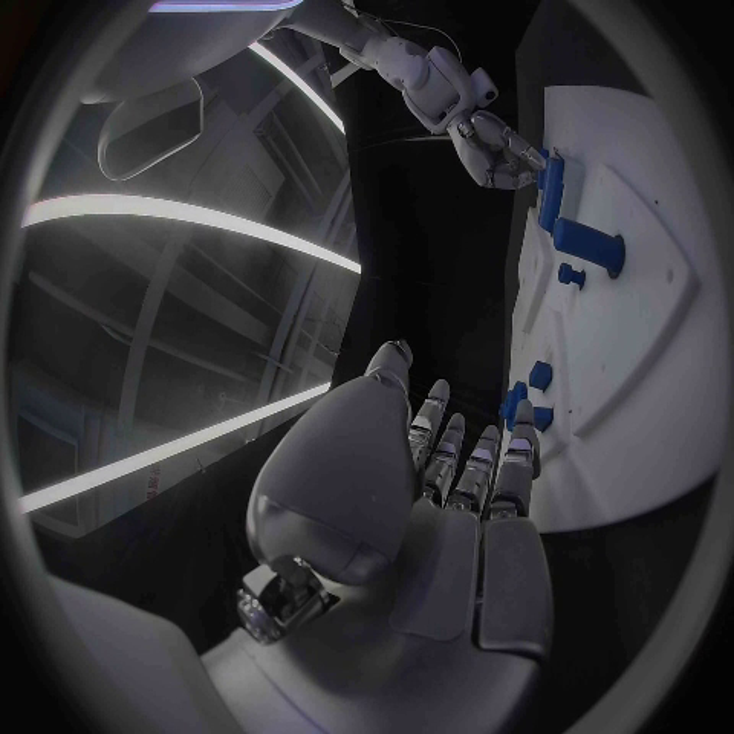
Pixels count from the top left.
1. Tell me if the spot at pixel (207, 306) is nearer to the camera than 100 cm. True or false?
False
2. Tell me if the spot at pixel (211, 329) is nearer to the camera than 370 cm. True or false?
True
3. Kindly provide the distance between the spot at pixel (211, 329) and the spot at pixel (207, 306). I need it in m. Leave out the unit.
0.211
